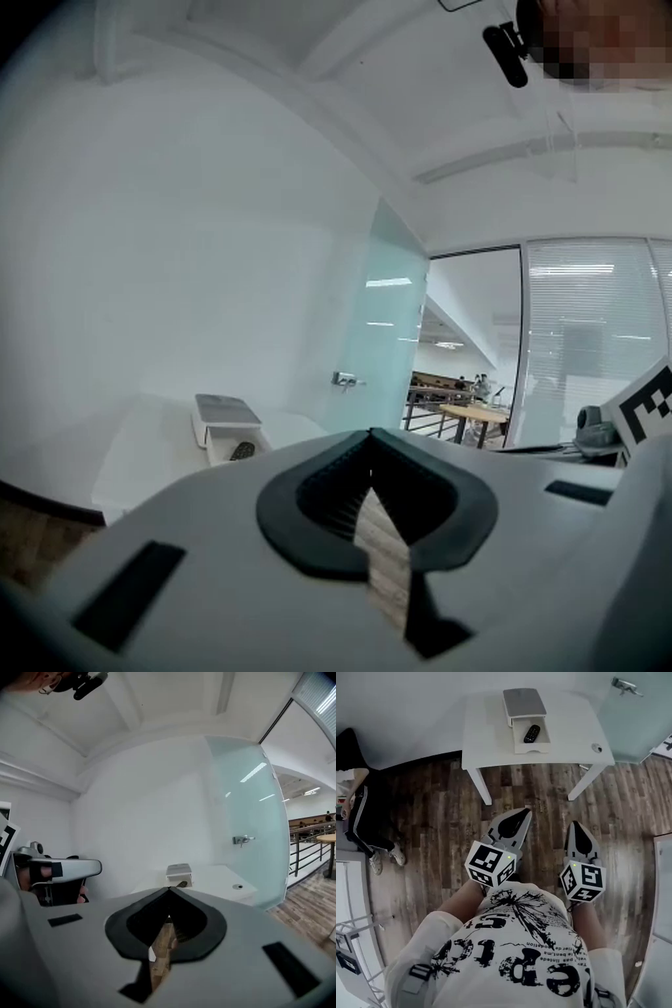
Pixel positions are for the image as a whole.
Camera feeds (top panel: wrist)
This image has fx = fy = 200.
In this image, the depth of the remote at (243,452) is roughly 0.49 metres.
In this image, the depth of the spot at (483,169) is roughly 1.40 metres.
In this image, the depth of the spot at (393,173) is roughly 1.73 metres.
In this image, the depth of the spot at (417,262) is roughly 1.63 metres.
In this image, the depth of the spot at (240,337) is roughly 0.90 metres.
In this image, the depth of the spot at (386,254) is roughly 1.38 metres.
